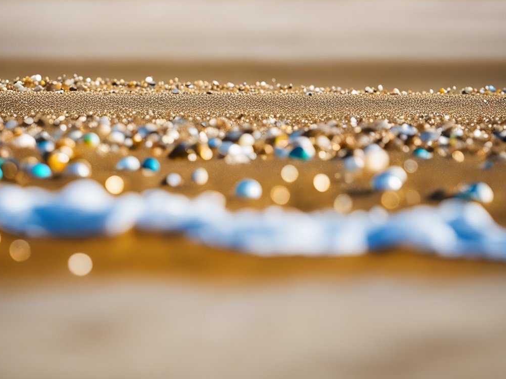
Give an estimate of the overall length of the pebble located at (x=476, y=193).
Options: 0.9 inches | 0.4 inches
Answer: 0.4 inches
